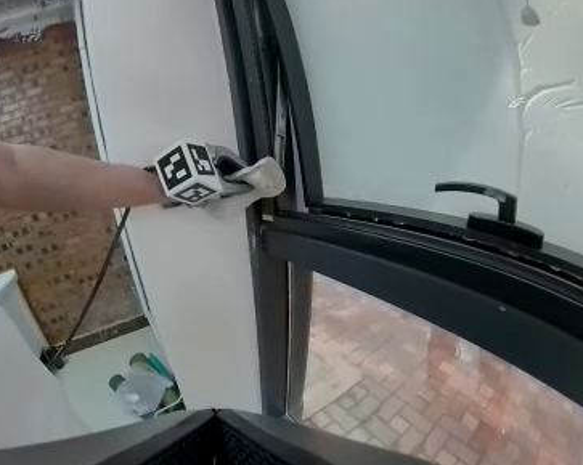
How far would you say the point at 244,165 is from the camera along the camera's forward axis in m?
0.484

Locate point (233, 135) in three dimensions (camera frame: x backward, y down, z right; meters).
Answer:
(-0.502, -0.206, -0.111)

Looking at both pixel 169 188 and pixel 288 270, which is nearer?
pixel 169 188

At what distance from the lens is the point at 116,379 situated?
0.881 metres

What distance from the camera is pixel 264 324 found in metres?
0.619

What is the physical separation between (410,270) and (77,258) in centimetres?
169.0

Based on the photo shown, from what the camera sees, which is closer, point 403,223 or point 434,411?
point 403,223

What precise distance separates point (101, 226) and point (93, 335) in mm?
803

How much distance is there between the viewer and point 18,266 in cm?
87.3

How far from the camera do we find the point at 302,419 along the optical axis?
0.945 metres

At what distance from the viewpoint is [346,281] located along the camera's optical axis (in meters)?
0.403

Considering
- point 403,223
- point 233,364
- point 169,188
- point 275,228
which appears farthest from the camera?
point 233,364

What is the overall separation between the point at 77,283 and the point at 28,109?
1.147m

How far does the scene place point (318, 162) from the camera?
555mm

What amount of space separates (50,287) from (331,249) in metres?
1.696

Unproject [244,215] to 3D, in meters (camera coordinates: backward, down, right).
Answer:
(-0.550, -0.040, -0.103)

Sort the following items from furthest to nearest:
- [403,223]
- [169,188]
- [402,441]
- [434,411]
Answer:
[434,411]
[402,441]
[403,223]
[169,188]

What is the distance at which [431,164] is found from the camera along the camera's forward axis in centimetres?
38.7

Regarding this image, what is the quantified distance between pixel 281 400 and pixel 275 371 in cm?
17.7

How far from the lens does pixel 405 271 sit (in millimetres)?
322

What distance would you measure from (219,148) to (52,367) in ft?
5.978

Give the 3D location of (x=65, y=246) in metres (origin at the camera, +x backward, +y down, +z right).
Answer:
(-1.082, 0.002, -1.359)
